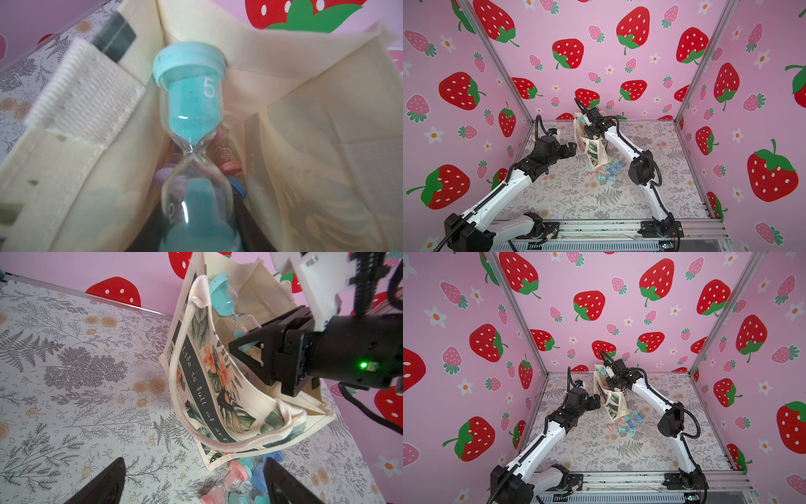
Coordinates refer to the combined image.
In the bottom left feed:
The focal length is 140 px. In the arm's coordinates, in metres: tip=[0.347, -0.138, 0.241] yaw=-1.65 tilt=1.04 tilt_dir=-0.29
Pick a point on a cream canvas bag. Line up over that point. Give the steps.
Cream canvas bag: pixel (219, 382)
Where the gripper would land: (159, 468)
Offset right in the image ≈ 0.044 m
Offset up in the image ≈ 0.085 m
Image right, in the arm's axes = (cos(yaw), sin(yaw)) = (cos(-1.65), sin(-1.65)) = (-0.079, -0.997)
Image up, in the arm's axes = (-sin(yaw), cos(yaw)) = (0.997, -0.079)
Move = offset right × image right + offset up × image up = 0.044 × (-0.079, -0.997) + 0.085 × (0.997, -0.079) = (0.081, -0.051) m
New position = tip + move = (0.347, -0.138) + (0.081, -0.051) = (0.428, -0.189) m
Distance to move = √(0.081² + (-0.051)²) = 0.096 m
Lined up already (within 0.02 m)? 0.096 ≥ 0.02, so no
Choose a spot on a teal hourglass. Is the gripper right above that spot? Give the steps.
Teal hourglass: pixel (225, 297)
Where the gripper would land: (159, 468)
Offset right in the image ≈ 0.047 m
Offset up in the image ≈ 0.205 m
Image right, in the arm's axes = (cos(yaw), sin(yaw)) = (cos(-1.65), sin(-1.65)) = (-0.079, -0.997)
Image up, in the arm's axes = (-sin(yaw), cos(yaw)) = (0.997, -0.079)
Move = offset right × image right + offset up × image up = 0.047 × (-0.079, -0.997) + 0.205 × (0.997, -0.079) = (0.201, -0.063) m
New position = tip + move = (0.347, -0.138) + (0.201, -0.063) = (0.548, -0.201) m
Distance to move = √(0.201² + (-0.063)²) = 0.211 m
Lined up (within 0.02 m)? 0.211 ≥ 0.02, so no
